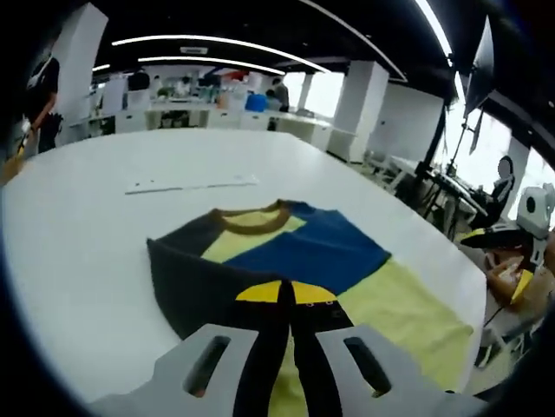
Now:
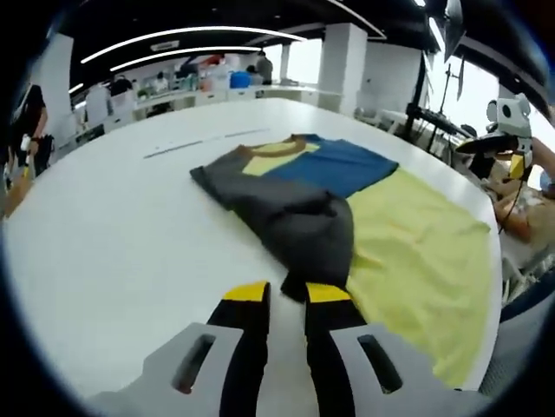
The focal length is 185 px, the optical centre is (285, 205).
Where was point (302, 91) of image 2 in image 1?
[316, 125]
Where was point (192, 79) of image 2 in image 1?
[213, 90]
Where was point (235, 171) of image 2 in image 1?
[194, 254]
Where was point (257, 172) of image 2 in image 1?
[220, 258]
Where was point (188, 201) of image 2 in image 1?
[144, 279]
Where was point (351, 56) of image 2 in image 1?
[370, 96]
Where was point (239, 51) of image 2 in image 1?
[264, 71]
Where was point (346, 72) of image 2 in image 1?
[362, 111]
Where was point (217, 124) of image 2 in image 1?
[208, 163]
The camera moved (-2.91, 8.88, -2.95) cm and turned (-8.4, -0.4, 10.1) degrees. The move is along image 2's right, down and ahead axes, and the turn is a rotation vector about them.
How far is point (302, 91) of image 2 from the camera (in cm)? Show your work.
Same point in image 1: (316, 125)
Lens distortion: too large to triangulate
Estimated depth: about 251.0 cm
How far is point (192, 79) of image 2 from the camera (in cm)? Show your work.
Same point in image 1: (213, 90)
Lens distortion: too large to triangulate
Estimated depth: about 391.4 cm
